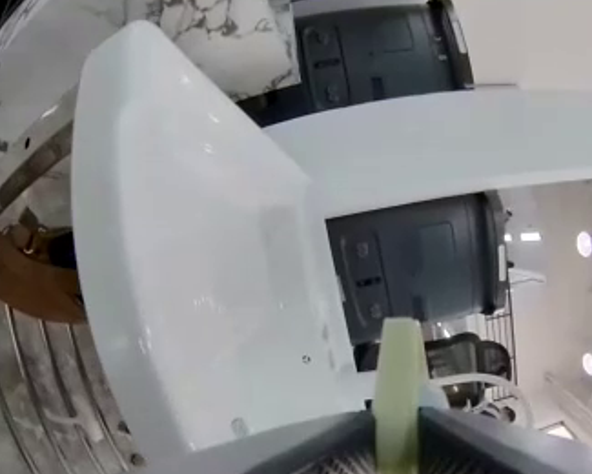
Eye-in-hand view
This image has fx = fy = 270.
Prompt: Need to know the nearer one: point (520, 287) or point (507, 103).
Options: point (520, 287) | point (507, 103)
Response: point (507, 103)

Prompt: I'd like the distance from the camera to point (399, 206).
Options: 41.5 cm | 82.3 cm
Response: 82.3 cm

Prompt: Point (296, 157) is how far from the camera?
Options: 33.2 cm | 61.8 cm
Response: 61.8 cm

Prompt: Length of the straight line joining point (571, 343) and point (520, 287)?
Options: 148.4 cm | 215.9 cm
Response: 215.9 cm

